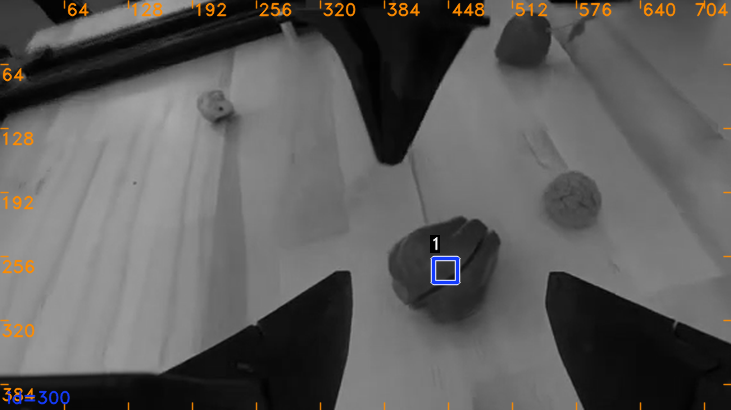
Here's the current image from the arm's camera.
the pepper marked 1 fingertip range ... 7 cm
